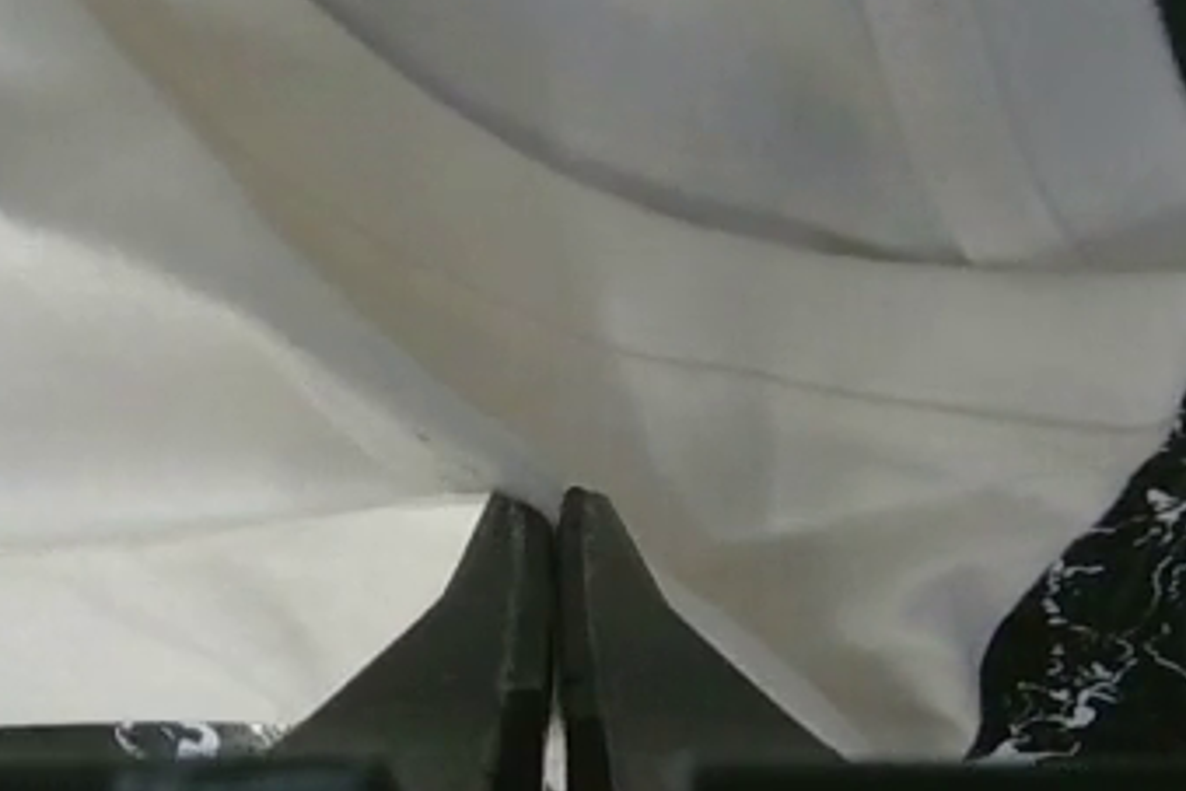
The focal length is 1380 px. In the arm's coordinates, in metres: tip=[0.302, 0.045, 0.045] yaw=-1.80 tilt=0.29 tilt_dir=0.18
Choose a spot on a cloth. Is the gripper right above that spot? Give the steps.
Cloth: pixel (22, 278)
Spot straight below the gripper: (587, 337)
Error right in the image ≈ -0.064 m
Error up in the image ≈ 0.017 m
Image right, in the arm's axes = (cos(yaw), sin(yaw)) = (cos(-1.80), sin(-1.80)) = (-0.227, -0.974)
Image up, in the arm's axes = (-sin(yaw), cos(yaw)) = (0.974, -0.227)
Move = error right * image right + error up * image up = -0.064 * (-0.227, -0.974) + 0.017 * (0.974, -0.227) = (0.031, 0.058) m
Target = tip + move = (0.302, 0.045) + (0.031, 0.058) = (0.333, 0.103) m
Distance to move = sqrt(0.031^2 + 0.058^2) = 0.066 m
Lined up (within 0.02 m)? 0.066 >= 0.02, so no
